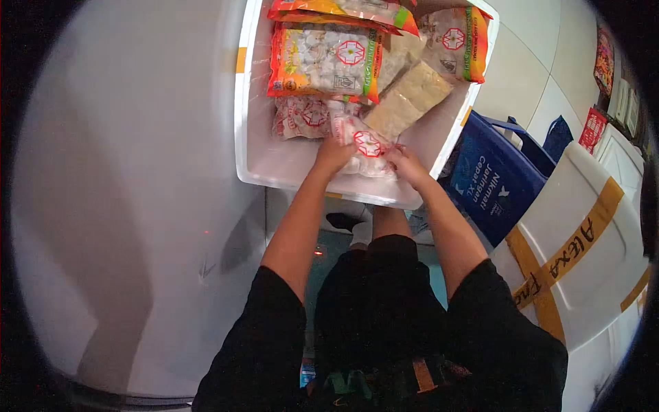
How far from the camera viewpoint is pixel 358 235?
0.882 metres

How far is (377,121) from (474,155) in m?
0.366

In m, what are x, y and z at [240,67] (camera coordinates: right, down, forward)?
(-0.156, -0.236, 0.268)

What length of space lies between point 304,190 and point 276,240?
0.092m

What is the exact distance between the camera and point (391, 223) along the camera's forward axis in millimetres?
583

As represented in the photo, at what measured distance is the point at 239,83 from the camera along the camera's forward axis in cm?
28.7

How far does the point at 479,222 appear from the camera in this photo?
0.579 metres

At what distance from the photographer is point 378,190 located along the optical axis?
477 mm

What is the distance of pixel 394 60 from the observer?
33.9 cm

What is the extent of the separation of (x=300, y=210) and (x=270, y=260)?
0.298 feet

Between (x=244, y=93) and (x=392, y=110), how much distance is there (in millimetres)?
297

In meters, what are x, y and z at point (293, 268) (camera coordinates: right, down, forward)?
(-0.062, 0.090, 0.311)

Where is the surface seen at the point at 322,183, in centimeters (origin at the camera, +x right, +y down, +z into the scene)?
(-1.9, -4.5, 35.9)

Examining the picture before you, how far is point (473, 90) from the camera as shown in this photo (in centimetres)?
27.5

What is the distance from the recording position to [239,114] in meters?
0.326

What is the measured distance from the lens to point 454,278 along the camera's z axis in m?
0.288
